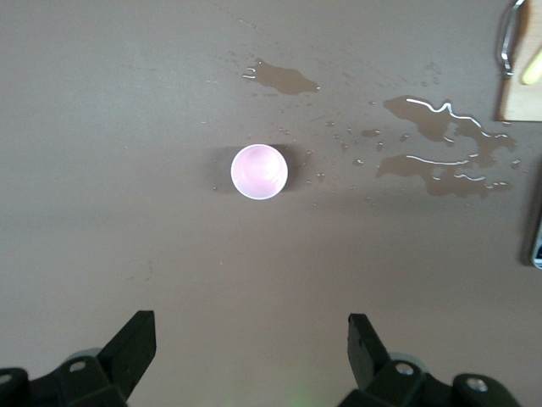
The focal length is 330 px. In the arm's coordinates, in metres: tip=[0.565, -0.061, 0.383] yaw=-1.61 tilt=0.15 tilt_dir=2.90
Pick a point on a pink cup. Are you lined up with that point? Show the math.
Pink cup: at (258, 165)
Going straight down, the gripper lands at: (274, 190)
Gap right in the image ≈ -0.021 m
Gap up in the image ≈ 0.046 m
Image right, in the arm's axes = (cos(yaw), sin(yaw)) = (cos(-1.61), sin(-1.61)) = (-0.039, -0.999)
Image up, in the arm's axes = (-sin(yaw), cos(yaw)) = (0.999, -0.039)
Move = gap right × image right + gap up × image up = -0.021 × (-0.039, -0.999) + 0.046 × (0.999, -0.039) = (0.047, 0.019) m
New position = tip + move = (0.565, -0.061) + (0.047, 0.019) = (0.612, -0.042) m
Length of the move = √(0.047² + 0.019²) = 0.051 m
Lined up (within 0.02 m)? 0.051 ≥ 0.02, so no
